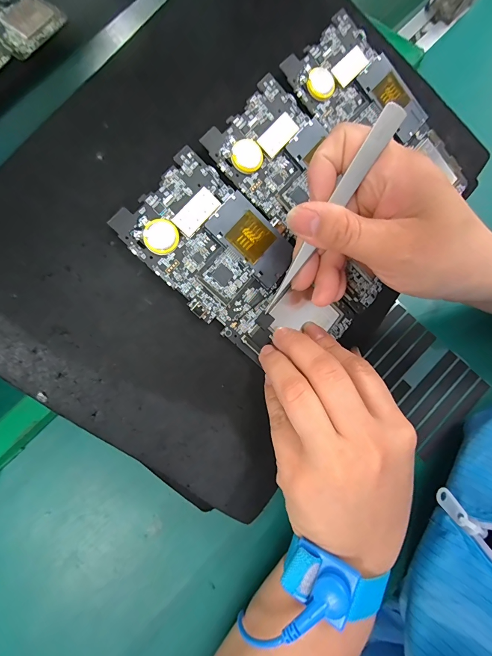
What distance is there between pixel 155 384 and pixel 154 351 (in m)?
0.020

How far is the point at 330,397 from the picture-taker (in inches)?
6.44

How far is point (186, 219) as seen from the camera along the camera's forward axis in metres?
0.195

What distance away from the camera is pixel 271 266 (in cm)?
21.1

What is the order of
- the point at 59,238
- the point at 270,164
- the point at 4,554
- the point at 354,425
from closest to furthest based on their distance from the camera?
1. the point at 354,425
2. the point at 59,238
3. the point at 270,164
4. the point at 4,554

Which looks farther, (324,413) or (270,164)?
(270,164)

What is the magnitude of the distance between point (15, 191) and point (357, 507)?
0.247 m

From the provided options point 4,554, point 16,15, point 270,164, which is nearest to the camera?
point 270,164

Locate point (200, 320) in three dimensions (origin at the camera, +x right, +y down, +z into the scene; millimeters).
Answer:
(-29, -5, 203)

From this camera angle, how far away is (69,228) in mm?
190

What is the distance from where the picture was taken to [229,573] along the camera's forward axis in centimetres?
26.1

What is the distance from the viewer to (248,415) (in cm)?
21.6

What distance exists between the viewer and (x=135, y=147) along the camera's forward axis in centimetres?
20.0

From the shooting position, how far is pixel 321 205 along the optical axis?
0.547 feet

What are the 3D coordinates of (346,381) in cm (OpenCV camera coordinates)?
(5.2, 2.7, 16.7)

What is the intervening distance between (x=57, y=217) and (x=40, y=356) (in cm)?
8.1

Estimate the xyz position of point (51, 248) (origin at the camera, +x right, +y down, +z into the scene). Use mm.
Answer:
(-111, -45, 187)

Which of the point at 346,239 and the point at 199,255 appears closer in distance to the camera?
the point at 346,239

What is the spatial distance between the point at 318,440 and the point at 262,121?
19.7 cm

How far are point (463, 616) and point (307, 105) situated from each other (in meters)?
0.317

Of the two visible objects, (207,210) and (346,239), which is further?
(207,210)

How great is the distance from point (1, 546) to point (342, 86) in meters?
0.805

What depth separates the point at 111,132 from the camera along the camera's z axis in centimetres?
19.7
